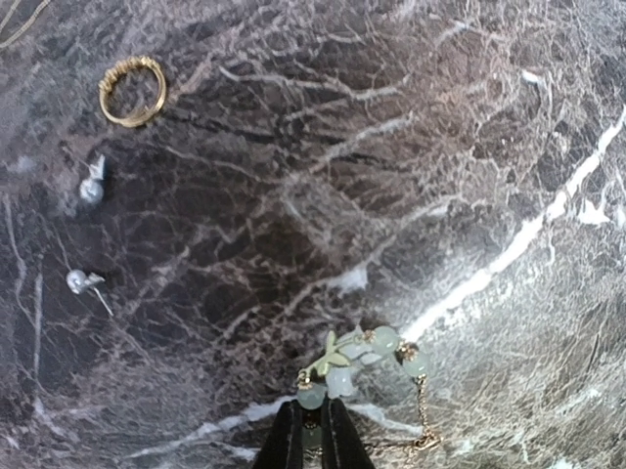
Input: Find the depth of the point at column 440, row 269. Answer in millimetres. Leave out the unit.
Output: 94
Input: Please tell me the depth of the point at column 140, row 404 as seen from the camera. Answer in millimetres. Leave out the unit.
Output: 96
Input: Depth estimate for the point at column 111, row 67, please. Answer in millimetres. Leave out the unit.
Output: 88
